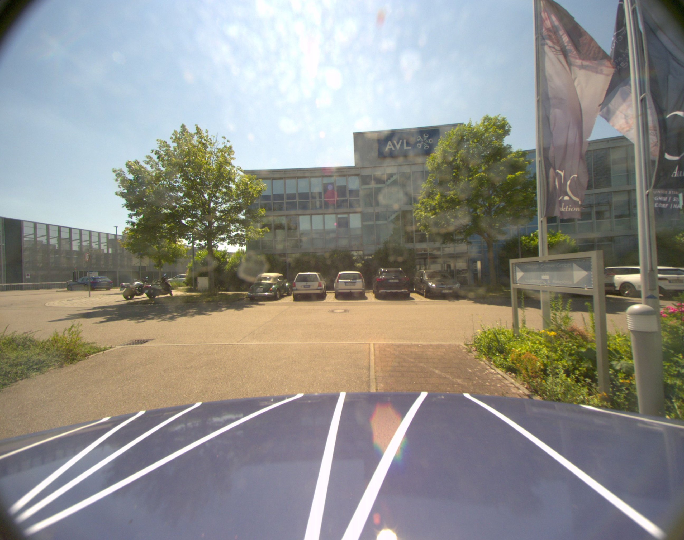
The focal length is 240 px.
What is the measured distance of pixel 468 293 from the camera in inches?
564

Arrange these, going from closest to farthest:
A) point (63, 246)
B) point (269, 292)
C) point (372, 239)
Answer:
point (269, 292) → point (372, 239) → point (63, 246)

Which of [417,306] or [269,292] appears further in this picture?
[269,292]

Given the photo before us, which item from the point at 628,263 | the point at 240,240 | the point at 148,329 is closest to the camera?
the point at 148,329

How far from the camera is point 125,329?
7431mm

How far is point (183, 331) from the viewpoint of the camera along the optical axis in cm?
718

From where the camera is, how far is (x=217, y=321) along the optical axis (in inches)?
330

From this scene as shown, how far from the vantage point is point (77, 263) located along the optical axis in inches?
1428

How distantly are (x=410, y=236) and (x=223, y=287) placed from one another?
64.4 ft

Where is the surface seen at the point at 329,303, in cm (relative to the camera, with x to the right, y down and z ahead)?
(-73, 157, 1242)

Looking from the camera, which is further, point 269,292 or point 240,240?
point 240,240

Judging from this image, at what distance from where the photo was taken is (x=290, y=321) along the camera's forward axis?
328 inches

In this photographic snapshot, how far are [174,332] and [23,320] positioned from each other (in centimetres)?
748

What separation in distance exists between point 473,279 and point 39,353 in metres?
24.8

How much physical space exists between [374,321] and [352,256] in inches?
458

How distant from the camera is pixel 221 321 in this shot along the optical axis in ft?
27.8

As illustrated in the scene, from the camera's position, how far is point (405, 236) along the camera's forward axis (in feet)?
78.8

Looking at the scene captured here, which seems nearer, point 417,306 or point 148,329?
point 148,329

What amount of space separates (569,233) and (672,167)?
79.3 feet

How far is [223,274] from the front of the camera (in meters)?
18.6

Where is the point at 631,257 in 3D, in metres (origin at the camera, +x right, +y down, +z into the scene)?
(20.46, -1.08, 17.07)

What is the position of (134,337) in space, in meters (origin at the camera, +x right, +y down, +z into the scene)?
(-5.72, 1.77, 6.57)

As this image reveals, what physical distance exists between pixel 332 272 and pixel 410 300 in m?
7.51
